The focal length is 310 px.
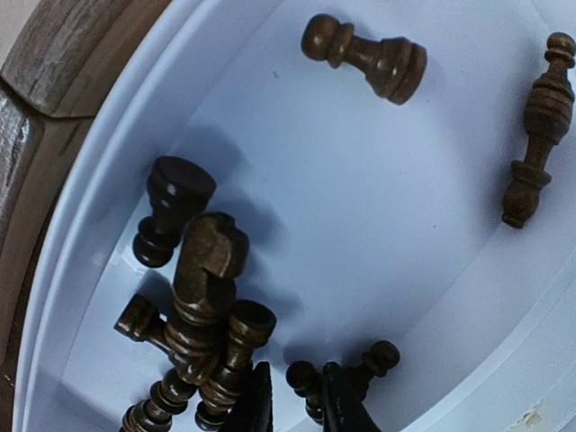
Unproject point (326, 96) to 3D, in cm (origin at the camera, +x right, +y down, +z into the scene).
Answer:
(0.8, -2.9, 7.1)

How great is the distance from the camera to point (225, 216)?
0.229 feet

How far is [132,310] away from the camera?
76 mm

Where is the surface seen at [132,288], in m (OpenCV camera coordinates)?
(-0.048, 0.023, 0.082)

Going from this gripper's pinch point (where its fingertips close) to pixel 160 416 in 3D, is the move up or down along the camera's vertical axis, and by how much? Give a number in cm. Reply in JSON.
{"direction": "down", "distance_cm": 2.0}

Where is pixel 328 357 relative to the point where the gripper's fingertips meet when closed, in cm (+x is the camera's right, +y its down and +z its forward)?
(1.1, -0.4, 0.7)

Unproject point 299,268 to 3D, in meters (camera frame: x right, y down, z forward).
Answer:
(0.002, 0.016, 0.087)

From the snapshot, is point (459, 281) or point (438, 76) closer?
point (438, 76)

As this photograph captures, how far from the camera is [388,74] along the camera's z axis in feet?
0.198

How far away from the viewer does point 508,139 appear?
3.19 inches

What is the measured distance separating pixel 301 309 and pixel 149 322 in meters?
0.046

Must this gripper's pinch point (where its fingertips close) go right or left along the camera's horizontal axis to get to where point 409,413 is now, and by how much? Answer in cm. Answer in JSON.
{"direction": "right", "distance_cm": 3.8}

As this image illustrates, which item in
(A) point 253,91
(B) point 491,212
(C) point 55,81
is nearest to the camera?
(C) point 55,81

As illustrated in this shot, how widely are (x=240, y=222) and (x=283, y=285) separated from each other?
2.3 centimetres

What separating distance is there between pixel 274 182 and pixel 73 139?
0.177 ft

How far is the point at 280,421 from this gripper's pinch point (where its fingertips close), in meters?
0.040

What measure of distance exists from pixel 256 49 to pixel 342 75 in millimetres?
22

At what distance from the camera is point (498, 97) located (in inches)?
2.99

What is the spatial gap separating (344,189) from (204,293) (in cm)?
4.4

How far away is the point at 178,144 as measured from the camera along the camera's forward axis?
0.231ft

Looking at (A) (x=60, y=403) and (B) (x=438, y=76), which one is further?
(A) (x=60, y=403)

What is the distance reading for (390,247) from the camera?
8.9 centimetres

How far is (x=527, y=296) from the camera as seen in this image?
7.4cm

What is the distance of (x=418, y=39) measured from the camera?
0.225 ft

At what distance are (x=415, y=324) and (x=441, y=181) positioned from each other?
0.052 m

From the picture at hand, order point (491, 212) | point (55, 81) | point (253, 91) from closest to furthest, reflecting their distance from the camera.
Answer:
1. point (55, 81)
2. point (253, 91)
3. point (491, 212)
